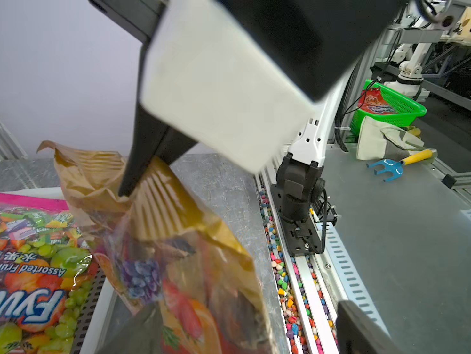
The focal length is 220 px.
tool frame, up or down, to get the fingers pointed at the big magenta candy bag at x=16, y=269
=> down
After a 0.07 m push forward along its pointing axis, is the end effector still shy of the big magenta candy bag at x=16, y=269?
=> yes
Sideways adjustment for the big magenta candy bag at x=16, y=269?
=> left by 28.3 cm
